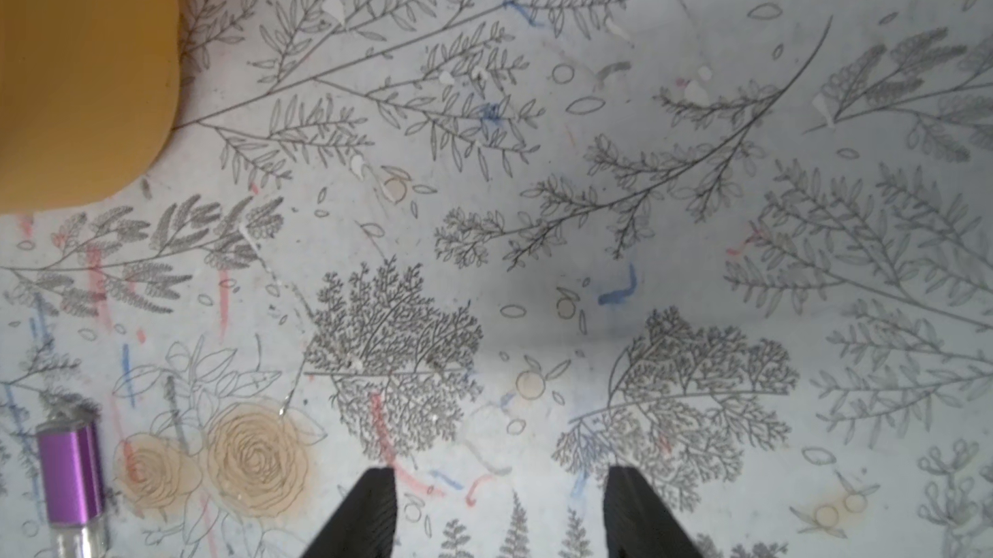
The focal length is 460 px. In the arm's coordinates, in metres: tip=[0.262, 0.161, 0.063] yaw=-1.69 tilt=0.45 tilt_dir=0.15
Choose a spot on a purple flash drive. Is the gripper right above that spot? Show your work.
Purple flash drive: at (67, 437)
Going straight down, the gripper lands at: (522, 396)
Error right in the image ≈ -0.156 m
Error up in the image ≈ -0.019 m
Image right, in the arm's axes = (cos(yaw), sin(yaw)) = (cos(-1.69), sin(-1.69)) = (-0.119, -0.993)
Image up, in the arm's axes = (-sin(yaw), cos(yaw)) = (0.993, -0.119)
Move = error right · image right + error up · image up = -0.156 · (-0.119, -0.993) + (-0.019) · (0.993, -0.119) = (0.000, 0.157) m
New position = tip + move = (0.262, 0.161) + (0.000, 0.157) = (0.262, 0.318) m
Distance to move = √(0.000² + 0.157²) = 0.157 m
Lined up (within 0.02 m)? 0.157 ≥ 0.02, so no
